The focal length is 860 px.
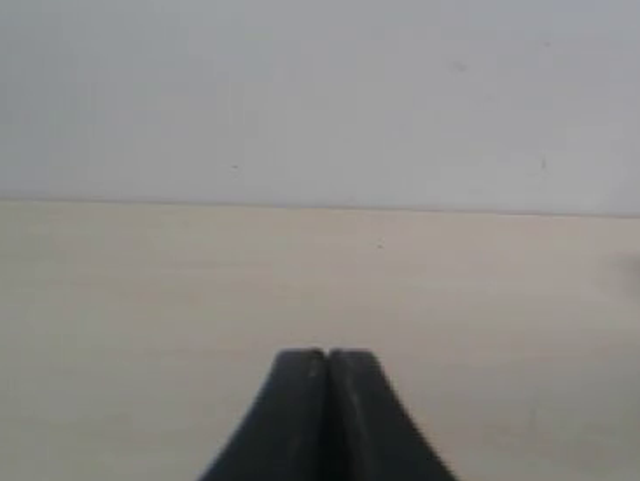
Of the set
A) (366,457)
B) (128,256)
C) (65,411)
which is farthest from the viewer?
(128,256)

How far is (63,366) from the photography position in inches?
19.77

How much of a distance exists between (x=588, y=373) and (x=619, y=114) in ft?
0.848

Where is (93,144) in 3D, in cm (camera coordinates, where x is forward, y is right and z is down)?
(67.7, -17.9, -7.6)

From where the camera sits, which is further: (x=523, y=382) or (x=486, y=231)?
(x=486, y=231)

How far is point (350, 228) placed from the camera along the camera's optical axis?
686mm

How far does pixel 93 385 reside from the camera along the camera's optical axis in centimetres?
48.7

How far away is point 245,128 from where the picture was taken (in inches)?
26.65

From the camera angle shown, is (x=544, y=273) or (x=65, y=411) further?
(x=544, y=273)

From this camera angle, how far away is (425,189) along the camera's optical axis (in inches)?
28.10

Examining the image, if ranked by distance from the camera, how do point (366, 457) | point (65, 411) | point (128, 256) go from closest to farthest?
point (366, 457)
point (65, 411)
point (128, 256)

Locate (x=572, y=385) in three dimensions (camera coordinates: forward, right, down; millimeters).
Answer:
(509, 147, 84)

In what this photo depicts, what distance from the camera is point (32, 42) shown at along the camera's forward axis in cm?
63.3

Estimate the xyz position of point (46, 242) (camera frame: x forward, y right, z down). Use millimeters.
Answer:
(638, -201, 1)

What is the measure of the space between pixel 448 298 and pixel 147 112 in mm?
272

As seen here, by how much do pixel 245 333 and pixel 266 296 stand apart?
0.159ft

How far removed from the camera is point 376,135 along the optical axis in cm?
68.6

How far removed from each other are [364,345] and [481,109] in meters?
0.243

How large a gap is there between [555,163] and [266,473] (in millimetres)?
659

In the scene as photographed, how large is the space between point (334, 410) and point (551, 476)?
1.223 ft

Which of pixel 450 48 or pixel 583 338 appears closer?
pixel 583 338

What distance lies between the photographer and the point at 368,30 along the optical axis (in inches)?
25.22

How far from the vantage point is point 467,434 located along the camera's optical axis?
46.4cm
